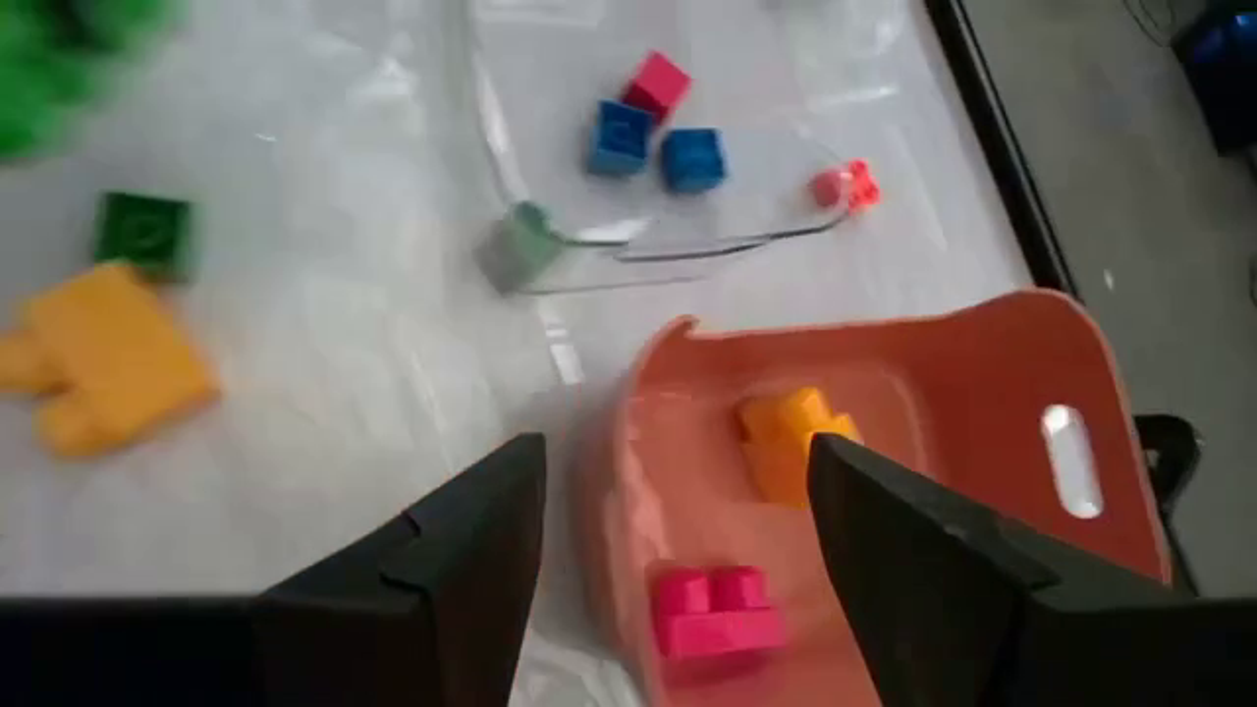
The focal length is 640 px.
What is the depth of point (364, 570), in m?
0.06
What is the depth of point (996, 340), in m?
0.38
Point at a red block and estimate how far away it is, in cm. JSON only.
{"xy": [653, 87], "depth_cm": 36.0}
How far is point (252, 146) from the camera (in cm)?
30.9
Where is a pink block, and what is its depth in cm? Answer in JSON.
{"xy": [721, 599], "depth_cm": 34.2}
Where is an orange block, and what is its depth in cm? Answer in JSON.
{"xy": [796, 436], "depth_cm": 34.1}
